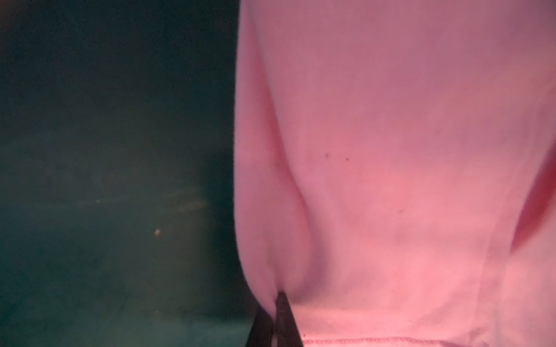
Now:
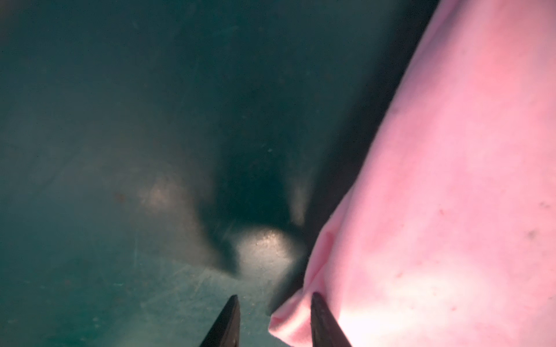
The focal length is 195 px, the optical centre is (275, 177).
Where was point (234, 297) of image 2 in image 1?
moved
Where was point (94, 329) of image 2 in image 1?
out of view
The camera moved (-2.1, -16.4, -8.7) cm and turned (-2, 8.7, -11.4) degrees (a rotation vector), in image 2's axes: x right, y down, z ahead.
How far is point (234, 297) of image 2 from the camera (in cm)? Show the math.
Same point in image 1: it moved, so can't triangulate
Depth ~ 8.8 cm
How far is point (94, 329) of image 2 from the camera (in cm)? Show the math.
Same point in image 1: out of view, so can't triangulate
Depth ~ 11.2 cm
